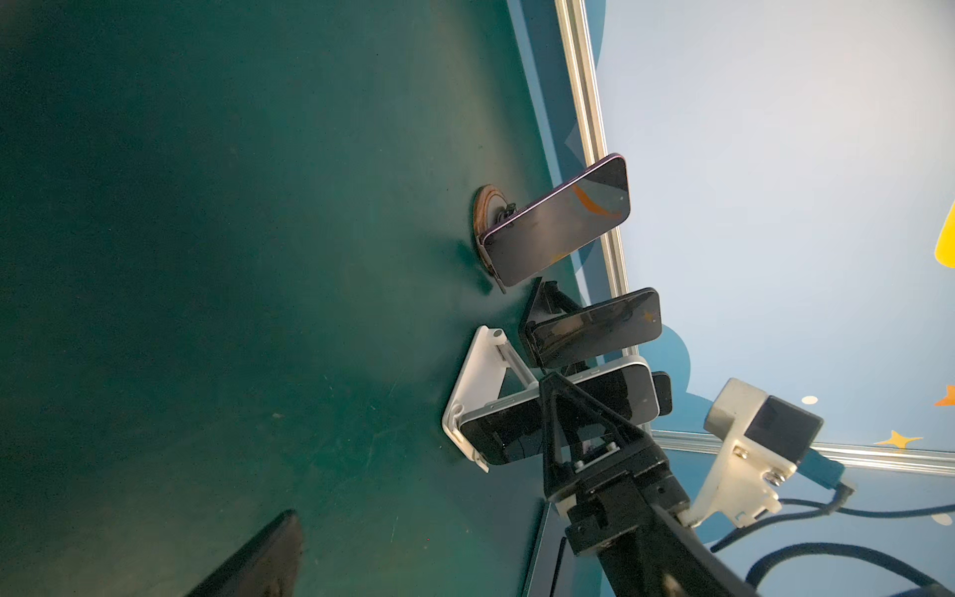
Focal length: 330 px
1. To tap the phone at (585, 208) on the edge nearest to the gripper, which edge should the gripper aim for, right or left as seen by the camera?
left
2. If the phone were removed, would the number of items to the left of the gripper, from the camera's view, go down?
no
